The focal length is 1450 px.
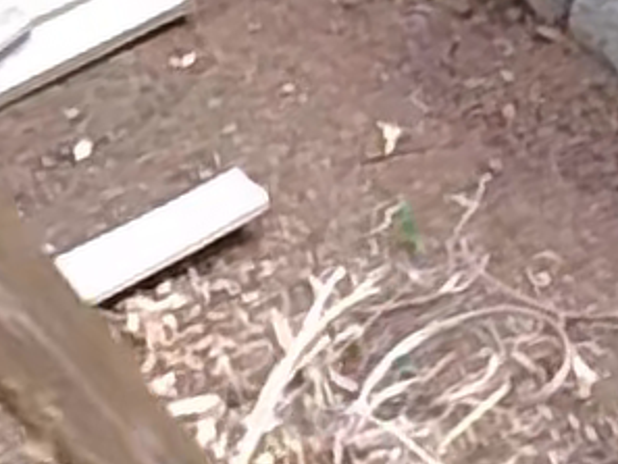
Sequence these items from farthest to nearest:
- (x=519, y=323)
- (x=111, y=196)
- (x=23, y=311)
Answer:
(x=111, y=196)
(x=519, y=323)
(x=23, y=311)

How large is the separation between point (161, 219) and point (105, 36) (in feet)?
0.749

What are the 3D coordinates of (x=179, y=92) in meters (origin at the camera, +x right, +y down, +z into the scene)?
(-0.089, -0.097, 1.009)

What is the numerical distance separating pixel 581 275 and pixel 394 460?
19.6 cm

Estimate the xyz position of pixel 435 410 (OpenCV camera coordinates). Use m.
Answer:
(0.067, 0.095, 0.768)

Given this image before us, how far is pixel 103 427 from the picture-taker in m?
0.285

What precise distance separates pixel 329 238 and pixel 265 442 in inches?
6.72

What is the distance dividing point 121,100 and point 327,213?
18.1 cm

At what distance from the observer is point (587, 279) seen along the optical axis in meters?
0.860

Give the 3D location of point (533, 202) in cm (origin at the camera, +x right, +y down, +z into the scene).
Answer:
(14.3, -1.9, 91.7)

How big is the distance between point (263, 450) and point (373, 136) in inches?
11.04

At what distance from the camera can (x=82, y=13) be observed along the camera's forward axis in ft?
3.418

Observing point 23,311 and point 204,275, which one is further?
point 204,275

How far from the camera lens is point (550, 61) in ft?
3.282

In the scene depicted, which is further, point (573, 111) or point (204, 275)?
point (573, 111)

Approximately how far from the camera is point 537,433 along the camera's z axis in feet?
2.524

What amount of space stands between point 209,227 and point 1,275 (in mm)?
619

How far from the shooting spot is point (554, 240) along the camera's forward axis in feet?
2.914

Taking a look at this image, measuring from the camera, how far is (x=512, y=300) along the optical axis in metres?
0.838

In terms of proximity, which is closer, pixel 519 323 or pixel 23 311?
pixel 23 311

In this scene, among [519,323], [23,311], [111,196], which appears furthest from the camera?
[111,196]

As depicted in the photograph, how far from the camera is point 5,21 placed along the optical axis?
101.0 centimetres

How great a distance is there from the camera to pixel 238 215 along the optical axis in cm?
87.3
